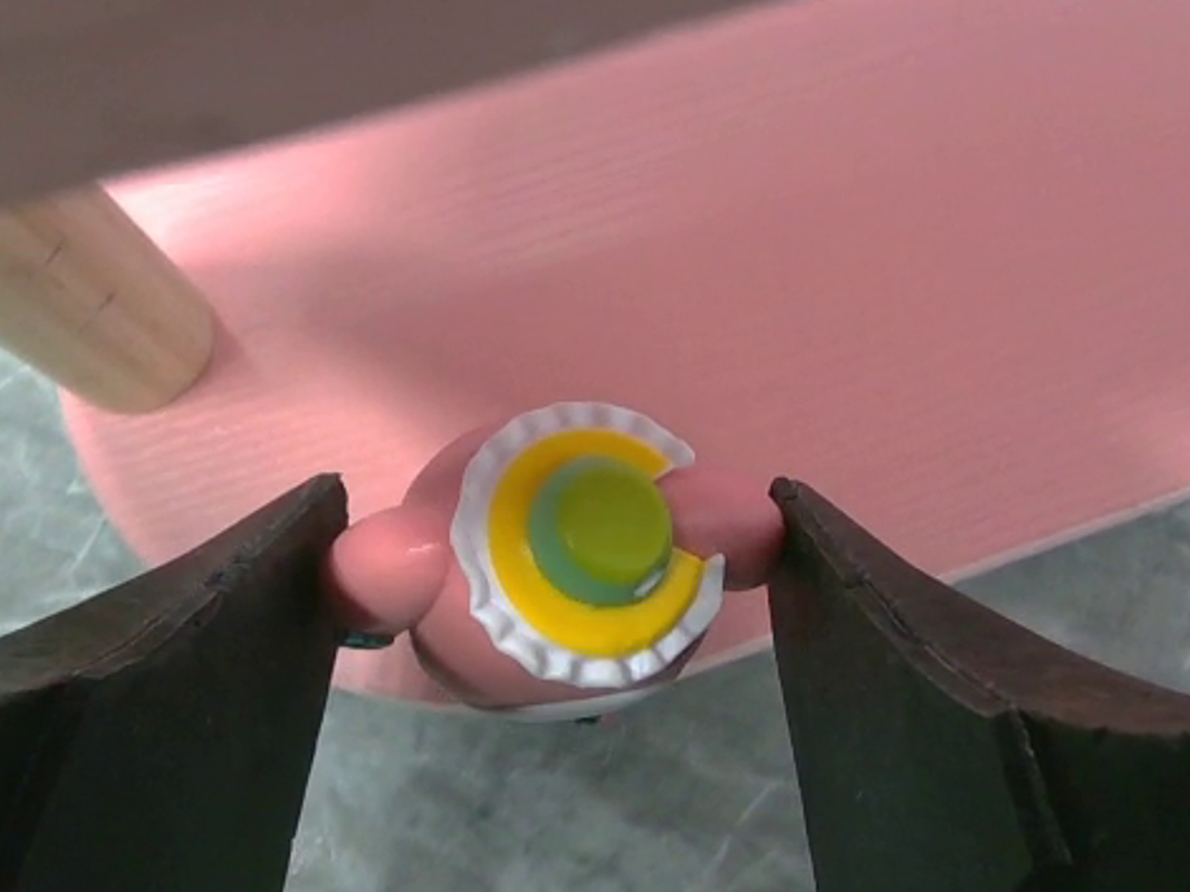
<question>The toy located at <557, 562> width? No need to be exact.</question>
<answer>38 millimeters</answer>
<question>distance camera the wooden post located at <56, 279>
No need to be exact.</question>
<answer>145 millimeters</answer>
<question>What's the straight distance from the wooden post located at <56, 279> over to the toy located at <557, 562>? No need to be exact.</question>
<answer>90 millimeters</answer>
